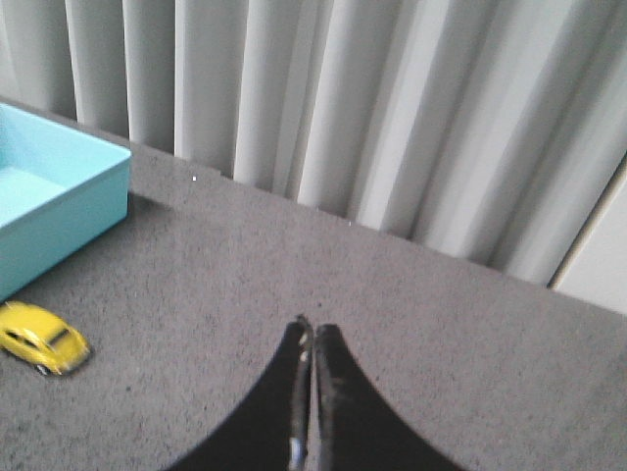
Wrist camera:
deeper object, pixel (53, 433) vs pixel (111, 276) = Pixel (111, 276)
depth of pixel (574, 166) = 0.636 m
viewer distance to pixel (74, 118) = 0.910 m
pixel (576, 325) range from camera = 0.658 m
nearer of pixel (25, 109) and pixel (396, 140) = Pixel (396, 140)
